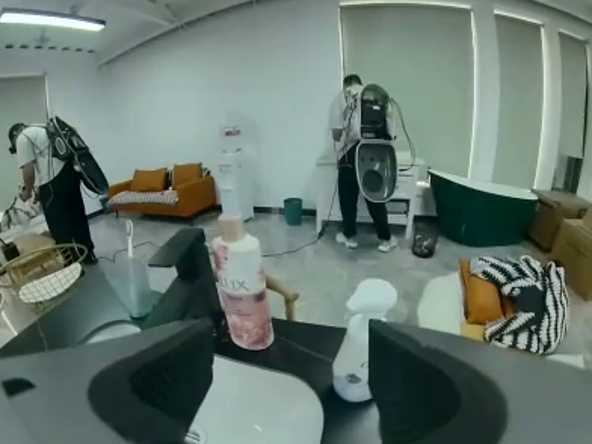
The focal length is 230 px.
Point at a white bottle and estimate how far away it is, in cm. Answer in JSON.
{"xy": [237, 257], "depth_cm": 26.4}
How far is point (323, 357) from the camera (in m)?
0.31
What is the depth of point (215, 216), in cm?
299.3
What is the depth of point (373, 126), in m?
1.57
